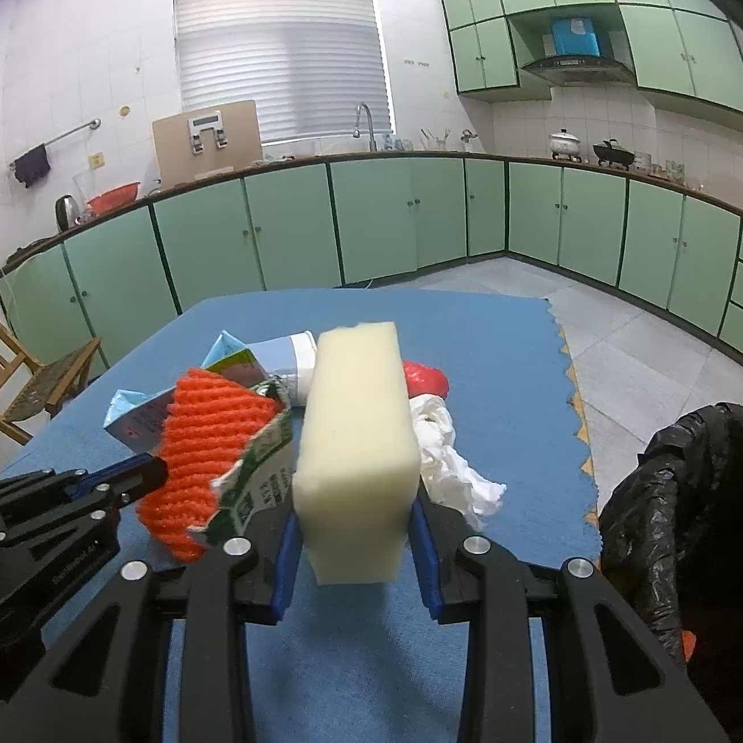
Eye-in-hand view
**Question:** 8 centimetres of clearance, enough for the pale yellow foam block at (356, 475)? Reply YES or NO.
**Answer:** YES

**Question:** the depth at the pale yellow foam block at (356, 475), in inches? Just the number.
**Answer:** 3.6

